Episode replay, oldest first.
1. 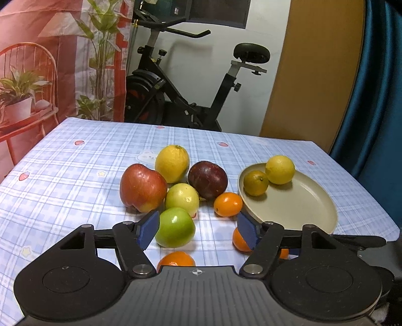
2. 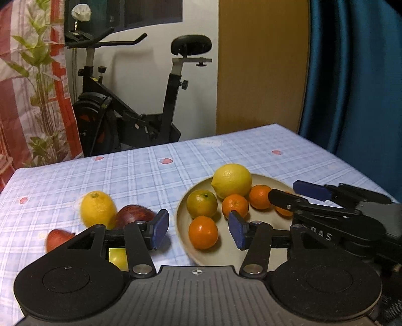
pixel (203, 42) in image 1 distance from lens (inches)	40.1
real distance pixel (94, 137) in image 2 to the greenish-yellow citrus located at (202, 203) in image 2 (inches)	41.1
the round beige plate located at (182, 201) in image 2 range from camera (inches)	9.2
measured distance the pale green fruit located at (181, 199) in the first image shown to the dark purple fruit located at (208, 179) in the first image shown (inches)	1.9
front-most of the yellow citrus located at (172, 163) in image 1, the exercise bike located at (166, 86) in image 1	yellow citrus
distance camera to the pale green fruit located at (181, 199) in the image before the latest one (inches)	8.7
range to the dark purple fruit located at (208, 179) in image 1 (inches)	9.8
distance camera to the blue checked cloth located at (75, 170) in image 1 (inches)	10.9
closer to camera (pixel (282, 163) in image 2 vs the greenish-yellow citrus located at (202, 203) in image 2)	greenish-yellow citrus located at (202, 203) in image 2
